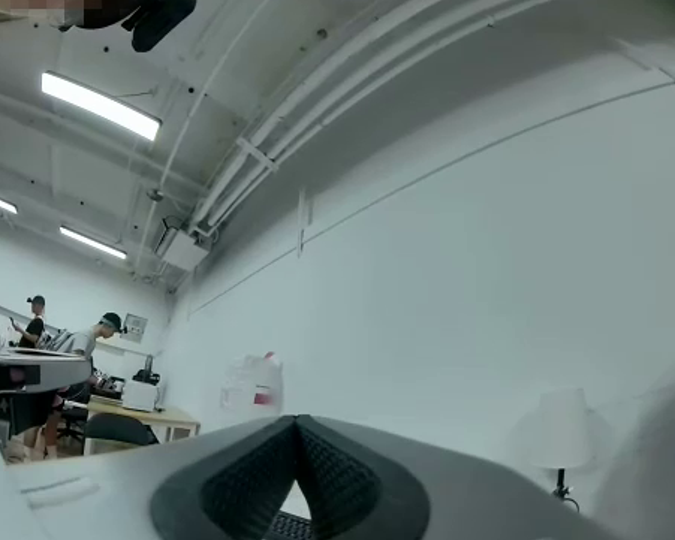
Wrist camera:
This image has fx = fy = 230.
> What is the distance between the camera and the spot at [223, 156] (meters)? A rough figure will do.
It's about 2.74 meters away.
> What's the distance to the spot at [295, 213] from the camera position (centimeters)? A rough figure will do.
Its depth is about 205 centimeters.
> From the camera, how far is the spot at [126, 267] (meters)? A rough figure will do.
About 3.95 meters from the camera.
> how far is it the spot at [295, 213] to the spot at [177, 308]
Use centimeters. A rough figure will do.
I get 395 centimeters.
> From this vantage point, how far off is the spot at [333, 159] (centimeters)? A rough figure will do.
It's 204 centimeters away.
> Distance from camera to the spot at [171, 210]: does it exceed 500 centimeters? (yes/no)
no
